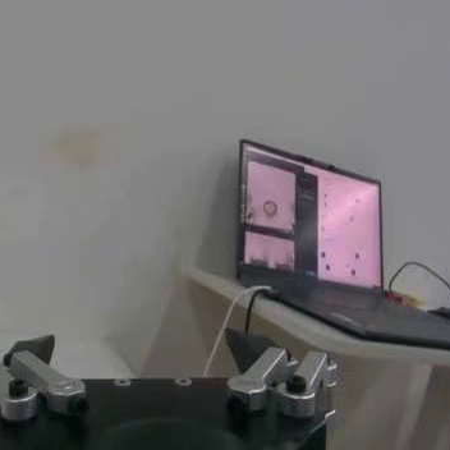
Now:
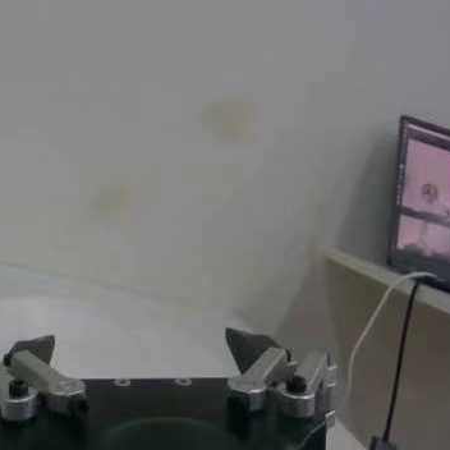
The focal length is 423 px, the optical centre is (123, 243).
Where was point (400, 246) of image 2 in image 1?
[247, 260]
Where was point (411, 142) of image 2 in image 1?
[250, 164]
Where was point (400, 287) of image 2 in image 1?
[241, 301]
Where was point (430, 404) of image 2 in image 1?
hidden
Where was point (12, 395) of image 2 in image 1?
on the gripper
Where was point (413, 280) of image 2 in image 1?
[251, 294]
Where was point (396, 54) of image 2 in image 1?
[230, 84]
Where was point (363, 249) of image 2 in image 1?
[222, 265]
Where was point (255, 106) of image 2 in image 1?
[103, 135]
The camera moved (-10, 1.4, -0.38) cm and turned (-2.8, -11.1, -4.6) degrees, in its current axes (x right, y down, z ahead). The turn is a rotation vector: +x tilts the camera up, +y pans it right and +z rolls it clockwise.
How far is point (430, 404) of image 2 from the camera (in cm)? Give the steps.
Same point in image 1: hidden, so can't triangulate
Depth ≈ 83.9 cm
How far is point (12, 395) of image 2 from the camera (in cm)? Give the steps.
Same point in image 1: it moves with the camera, so can't triangulate
Depth ≈ 14.8 cm
